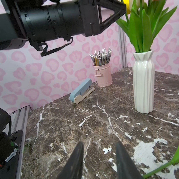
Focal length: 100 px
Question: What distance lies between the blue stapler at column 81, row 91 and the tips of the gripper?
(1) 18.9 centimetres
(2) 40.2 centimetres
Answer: 2

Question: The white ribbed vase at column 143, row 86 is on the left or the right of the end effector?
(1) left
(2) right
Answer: 2

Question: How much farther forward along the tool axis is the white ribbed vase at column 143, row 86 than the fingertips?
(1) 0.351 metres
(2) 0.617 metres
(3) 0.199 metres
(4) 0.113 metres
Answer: 3

